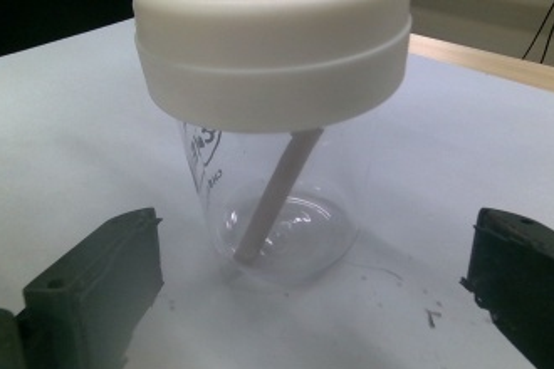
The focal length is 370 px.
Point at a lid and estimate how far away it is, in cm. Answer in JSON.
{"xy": [262, 66], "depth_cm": 8.1}
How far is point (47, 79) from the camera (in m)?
0.334
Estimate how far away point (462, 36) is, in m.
1.291
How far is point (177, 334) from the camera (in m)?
0.146
